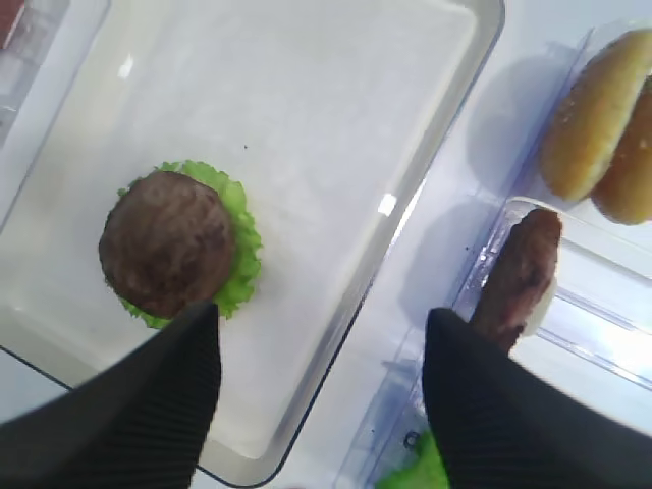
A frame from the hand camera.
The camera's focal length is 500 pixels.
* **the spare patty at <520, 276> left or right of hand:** right
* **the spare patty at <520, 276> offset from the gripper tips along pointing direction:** 4.6 in
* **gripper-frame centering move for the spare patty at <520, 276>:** 3.8 in right, 1.7 in down
